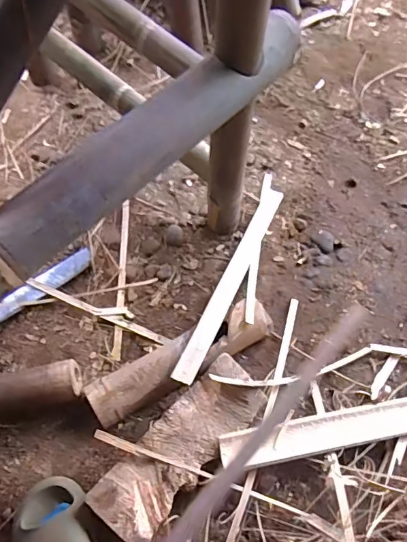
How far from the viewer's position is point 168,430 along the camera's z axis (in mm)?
651

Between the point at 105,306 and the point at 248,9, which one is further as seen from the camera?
the point at 105,306

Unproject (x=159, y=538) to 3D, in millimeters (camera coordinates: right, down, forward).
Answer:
(-64, 386, 622)

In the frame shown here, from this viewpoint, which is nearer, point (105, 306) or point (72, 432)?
point (72, 432)

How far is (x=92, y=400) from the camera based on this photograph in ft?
2.223

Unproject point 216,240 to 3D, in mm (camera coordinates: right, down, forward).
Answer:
(25, -51, 870)

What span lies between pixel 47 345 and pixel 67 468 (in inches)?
8.17

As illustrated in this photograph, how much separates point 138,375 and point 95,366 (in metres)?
0.095

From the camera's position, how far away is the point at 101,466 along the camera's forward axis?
67.1cm

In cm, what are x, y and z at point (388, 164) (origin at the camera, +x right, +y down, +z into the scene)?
(37.7, -20.9, 97.9)

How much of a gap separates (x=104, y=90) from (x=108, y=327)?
416mm

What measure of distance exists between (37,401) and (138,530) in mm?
247

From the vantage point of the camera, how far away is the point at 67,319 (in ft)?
2.619

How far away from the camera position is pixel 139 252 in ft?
2.798

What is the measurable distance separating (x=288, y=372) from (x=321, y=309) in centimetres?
14.3

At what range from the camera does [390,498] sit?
652 millimetres

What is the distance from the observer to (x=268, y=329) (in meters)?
0.756

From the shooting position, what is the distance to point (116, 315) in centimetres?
80.0

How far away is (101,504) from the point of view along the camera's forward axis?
584 mm

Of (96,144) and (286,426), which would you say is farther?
(286,426)

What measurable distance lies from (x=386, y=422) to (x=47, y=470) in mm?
524

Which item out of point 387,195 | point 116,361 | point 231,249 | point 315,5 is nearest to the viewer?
point 116,361

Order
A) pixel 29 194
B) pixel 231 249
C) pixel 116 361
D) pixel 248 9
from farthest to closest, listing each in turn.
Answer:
pixel 231 249, pixel 116 361, pixel 248 9, pixel 29 194
